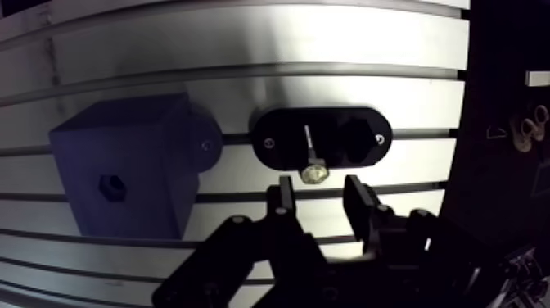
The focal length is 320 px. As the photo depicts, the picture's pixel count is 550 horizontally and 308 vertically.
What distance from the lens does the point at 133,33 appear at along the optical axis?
19.6 cm

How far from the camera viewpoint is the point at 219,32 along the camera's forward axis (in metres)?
0.198

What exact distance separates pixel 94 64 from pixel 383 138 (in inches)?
8.71

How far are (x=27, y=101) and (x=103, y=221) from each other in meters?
0.143

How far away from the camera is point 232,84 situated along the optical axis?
0.701 ft

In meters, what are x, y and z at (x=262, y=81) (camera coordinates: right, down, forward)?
(-0.001, -0.052, 0.213)

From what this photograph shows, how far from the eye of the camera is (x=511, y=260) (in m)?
1.523

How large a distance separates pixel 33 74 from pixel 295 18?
0.213 metres

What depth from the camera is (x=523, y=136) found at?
117.1 centimetres

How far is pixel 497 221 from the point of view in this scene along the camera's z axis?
1.491m

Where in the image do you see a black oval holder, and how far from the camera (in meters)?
(356,139), 0.196 meters

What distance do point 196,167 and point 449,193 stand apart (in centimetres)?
155.6

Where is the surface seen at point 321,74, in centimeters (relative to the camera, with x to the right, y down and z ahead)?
(4.1, -5.8, 21.3)

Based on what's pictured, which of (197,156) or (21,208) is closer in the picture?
(197,156)

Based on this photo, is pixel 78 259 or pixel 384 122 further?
pixel 78 259

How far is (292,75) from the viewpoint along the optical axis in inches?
8.37

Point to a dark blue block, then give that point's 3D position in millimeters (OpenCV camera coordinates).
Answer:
[139,139], at (-65, -9, 156)

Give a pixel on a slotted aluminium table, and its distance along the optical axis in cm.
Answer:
(246, 38), 20.0 cm

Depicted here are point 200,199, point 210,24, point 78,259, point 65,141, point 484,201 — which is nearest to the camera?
point 65,141

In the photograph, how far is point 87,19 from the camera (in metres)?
0.194
